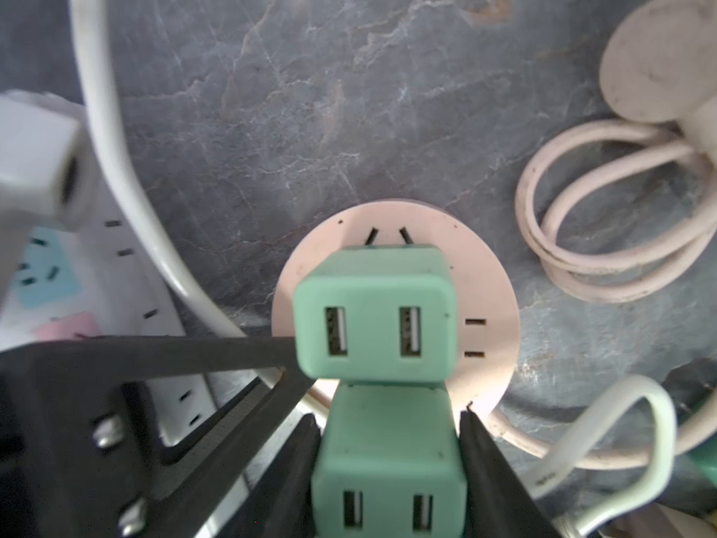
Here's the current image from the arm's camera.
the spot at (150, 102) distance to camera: 6.0 in
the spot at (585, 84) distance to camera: 4.6 in
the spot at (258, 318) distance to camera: 6.5 in
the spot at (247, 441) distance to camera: 4.1 in
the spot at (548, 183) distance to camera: 5.0 in
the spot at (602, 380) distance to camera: 5.5 in
